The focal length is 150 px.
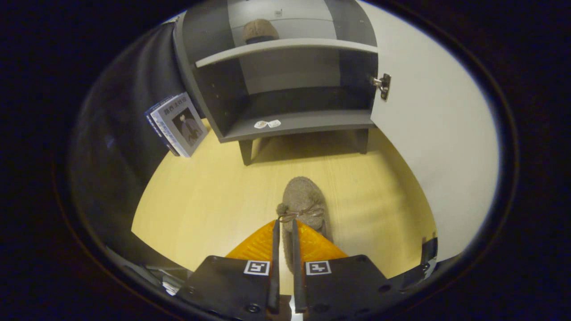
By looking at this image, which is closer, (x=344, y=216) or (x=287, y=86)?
(x=344, y=216)

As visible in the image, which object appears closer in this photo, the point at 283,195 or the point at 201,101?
the point at 201,101

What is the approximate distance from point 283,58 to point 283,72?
38mm

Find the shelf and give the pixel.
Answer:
(285, 47)

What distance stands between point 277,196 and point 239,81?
0.767 ft

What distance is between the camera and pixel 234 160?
0.221 meters

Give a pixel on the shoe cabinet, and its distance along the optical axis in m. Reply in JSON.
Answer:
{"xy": [285, 89], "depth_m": 0.266}

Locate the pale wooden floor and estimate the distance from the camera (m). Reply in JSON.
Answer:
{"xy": [200, 200], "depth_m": 0.171}

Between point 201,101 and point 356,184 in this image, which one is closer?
point 201,101

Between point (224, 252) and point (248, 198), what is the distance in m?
0.082

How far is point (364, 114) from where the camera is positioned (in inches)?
6.13

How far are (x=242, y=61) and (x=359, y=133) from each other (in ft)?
0.867

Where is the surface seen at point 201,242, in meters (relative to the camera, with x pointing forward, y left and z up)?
(0.127, 0.104, -0.104)

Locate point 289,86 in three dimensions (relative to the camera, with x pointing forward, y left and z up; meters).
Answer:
(0.265, 0.000, 0.193)

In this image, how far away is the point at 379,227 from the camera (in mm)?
123

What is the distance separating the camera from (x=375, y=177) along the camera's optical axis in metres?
0.170

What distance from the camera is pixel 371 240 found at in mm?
115

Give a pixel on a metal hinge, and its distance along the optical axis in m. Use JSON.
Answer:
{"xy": [382, 84], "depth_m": 0.100}

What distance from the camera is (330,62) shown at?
21.5 centimetres

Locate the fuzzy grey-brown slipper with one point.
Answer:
[302, 200]

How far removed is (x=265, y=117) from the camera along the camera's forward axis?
0.176 meters

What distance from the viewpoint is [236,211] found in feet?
0.522
